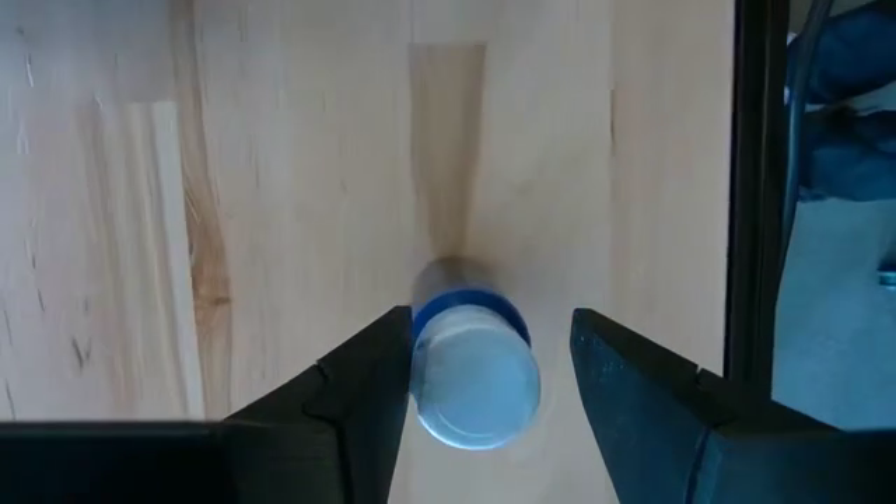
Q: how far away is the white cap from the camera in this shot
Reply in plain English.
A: From the viewpoint of this photo, the white cap is 9.4 centimeters away.
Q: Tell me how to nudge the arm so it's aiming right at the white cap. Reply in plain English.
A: Lining the jaws up with the white cap requires a translation of 0.4 centimeters left and 0.2 centimeters down.
